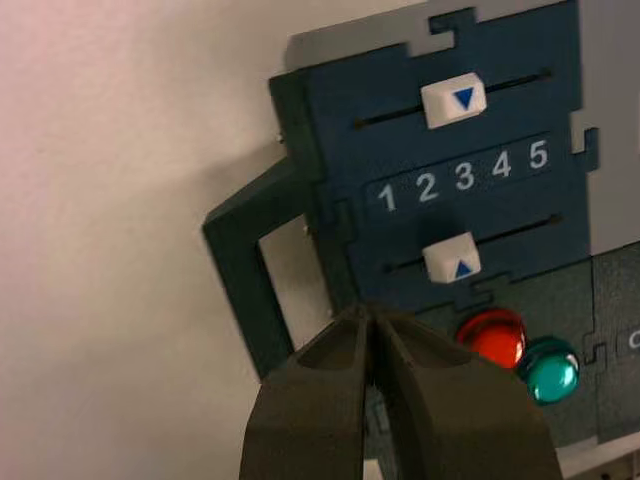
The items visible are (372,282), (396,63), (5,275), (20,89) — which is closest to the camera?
(396,63)

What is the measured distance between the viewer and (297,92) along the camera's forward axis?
0.462 feet

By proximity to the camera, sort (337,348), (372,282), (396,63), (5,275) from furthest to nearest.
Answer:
(5,275), (372,282), (396,63), (337,348)

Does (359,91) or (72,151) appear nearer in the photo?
(359,91)

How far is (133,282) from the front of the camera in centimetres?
24.4

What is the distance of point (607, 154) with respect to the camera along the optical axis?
161 millimetres

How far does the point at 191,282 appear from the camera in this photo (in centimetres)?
24.8

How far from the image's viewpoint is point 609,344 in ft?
0.622

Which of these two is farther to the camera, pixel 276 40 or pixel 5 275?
pixel 5 275

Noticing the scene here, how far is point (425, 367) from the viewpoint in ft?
0.290

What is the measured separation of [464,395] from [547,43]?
0.129 m

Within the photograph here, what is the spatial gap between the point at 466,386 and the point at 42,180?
22.6cm

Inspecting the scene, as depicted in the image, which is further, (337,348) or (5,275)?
(5,275)

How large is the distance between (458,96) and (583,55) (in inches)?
2.24

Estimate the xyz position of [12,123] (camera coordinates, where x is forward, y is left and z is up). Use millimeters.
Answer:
(213, 146, 56)

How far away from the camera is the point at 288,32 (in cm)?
21.3

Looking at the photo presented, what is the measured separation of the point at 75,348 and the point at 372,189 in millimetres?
203

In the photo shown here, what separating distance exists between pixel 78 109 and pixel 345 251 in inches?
6.01

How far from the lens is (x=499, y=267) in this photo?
6.68 inches

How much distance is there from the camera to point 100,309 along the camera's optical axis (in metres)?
0.247

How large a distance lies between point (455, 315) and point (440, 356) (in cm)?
8.7

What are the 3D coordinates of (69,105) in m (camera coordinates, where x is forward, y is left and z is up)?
(0.213, 0.120, 0.065)

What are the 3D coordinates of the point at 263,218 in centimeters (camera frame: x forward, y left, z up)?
(15.3, 1.9, 0.8)
